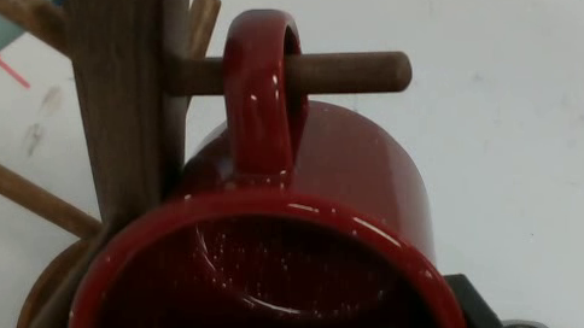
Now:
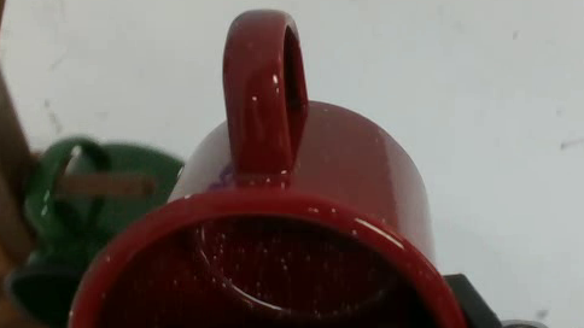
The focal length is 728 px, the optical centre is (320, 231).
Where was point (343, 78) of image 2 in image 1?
[460, 167]
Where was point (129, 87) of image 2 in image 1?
hidden
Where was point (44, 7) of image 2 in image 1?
hidden
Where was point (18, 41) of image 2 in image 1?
hidden
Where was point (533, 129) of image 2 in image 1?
out of view
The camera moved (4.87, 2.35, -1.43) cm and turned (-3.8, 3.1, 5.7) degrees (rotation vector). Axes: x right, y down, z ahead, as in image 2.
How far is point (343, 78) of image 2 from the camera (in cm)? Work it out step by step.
In image 1: (460, 167)
Lens distortion: small
Corrected for the turn = (460, 167) rotated by (3.8, -3.1, -5.7) degrees = (411, 107)
Disparity in x = 411 - 343 = 68 px
Pixels from centre = 411 - 320 = 91 px
Depth = (focal length · move right - pixels from centre · move ahead) / disparity = (728 · 4.87 - 91 · (-1.43)) / 68 = (3545.36 - (-130.13)) / 68 = 3675.49 / 68 = 54.1 cm
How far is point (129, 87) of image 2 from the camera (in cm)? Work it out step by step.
In image 1: hidden, so can't triangulate
Estimated depth ≈ 49.8 cm
